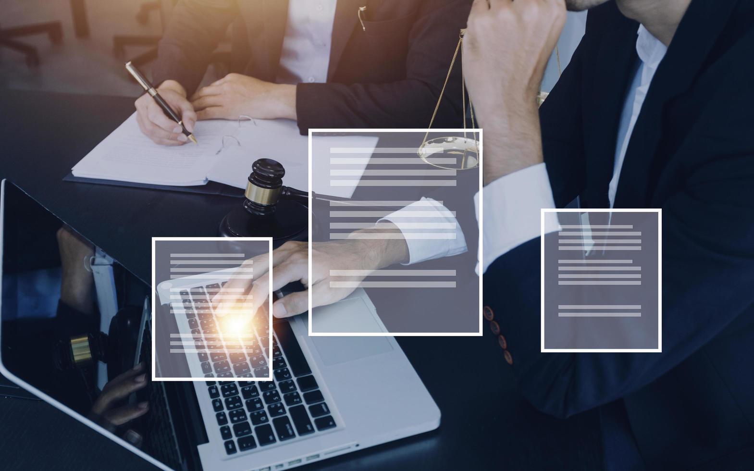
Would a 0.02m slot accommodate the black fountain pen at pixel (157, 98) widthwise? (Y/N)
Y

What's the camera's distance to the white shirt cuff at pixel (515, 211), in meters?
Looks like 0.782m.

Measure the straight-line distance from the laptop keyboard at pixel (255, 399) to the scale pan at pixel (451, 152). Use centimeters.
That's roughly 42.2cm.

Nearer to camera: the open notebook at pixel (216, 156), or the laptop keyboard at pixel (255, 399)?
Should be the laptop keyboard.

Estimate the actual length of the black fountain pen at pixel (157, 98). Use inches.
I make the black fountain pen at pixel (157, 98) about 5.3in.

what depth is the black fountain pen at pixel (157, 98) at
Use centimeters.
I'd say 105.6cm.

